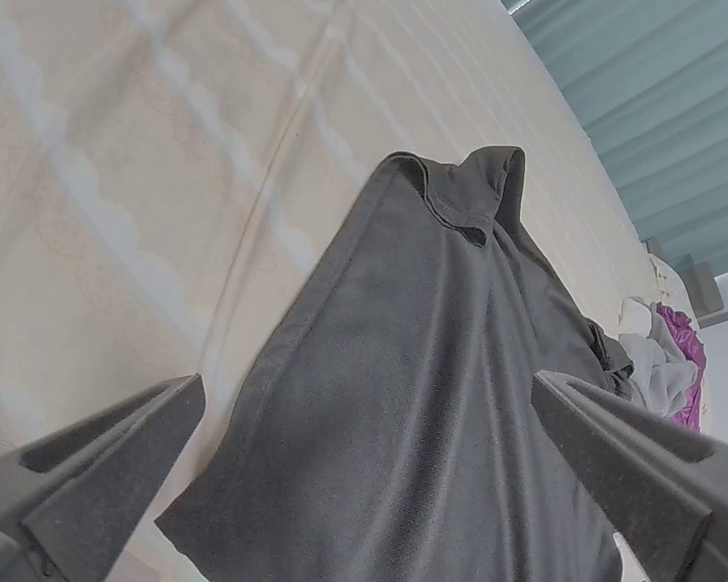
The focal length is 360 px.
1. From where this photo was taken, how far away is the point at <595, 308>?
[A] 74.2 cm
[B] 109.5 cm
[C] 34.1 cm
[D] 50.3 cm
D
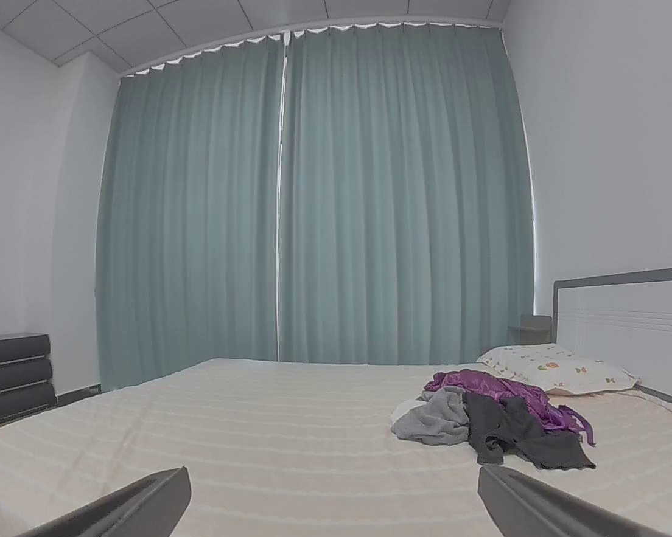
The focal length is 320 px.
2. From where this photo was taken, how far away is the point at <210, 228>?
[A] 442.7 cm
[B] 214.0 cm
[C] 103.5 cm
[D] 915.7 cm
B
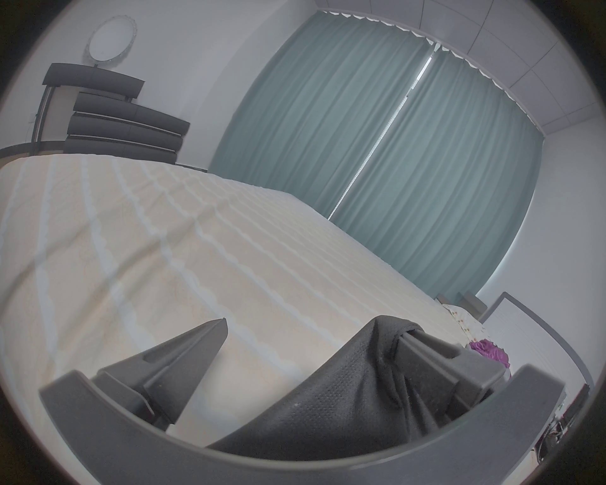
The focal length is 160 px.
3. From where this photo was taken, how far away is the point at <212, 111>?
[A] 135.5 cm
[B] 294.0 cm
A
